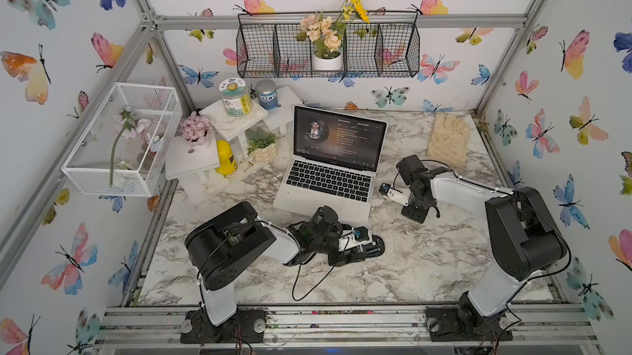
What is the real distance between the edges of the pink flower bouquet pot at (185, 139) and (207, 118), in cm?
8.2
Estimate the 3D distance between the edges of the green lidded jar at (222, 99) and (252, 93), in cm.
8.5
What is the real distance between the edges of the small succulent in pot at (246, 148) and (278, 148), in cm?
10.5
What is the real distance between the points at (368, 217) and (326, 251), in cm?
20.6
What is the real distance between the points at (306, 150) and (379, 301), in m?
0.514
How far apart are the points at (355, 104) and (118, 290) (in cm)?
99.7
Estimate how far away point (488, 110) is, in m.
1.220
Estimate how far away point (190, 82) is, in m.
1.162
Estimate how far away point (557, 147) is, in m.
0.862
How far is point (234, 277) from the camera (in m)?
0.499
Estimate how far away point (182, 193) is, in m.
0.992
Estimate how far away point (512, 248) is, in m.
0.473
